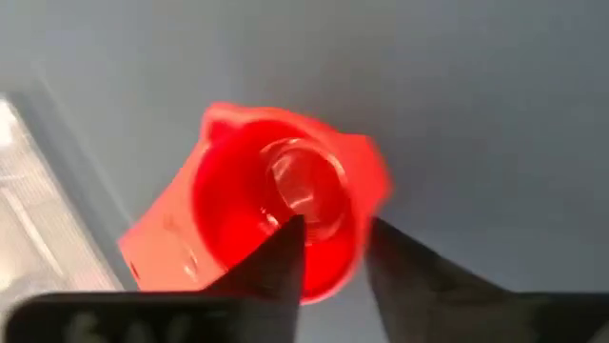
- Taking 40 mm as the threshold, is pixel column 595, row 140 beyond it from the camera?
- yes
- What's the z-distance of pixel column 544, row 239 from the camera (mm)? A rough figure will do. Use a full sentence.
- The distance from the camera to pixel column 544, row 239 comes out to 99 mm.
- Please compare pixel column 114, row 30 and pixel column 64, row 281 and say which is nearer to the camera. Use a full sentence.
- Of pixel column 114, row 30 and pixel column 64, row 281, the lower depth value goes to pixel column 114, row 30.
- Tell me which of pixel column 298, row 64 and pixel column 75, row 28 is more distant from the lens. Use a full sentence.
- Between pixel column 298, row 64 and pixel column 75, row 28, the one lying at greater depth is pixel column 75, row 28.
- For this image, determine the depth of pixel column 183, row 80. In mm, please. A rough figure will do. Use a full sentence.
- In camera coordinates, pixel column 183, row 80 has a depth of 130 mm.
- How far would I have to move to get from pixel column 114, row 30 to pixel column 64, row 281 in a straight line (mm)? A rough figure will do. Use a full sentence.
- The estimated distance from pixel column 64, row 281 to pixel column 114, row 30 is 135 mm.
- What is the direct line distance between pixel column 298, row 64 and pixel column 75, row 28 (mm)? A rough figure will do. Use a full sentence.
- distance from pixel column 298, row 64 to pixel column 75, row 28 is roughly 113 mm
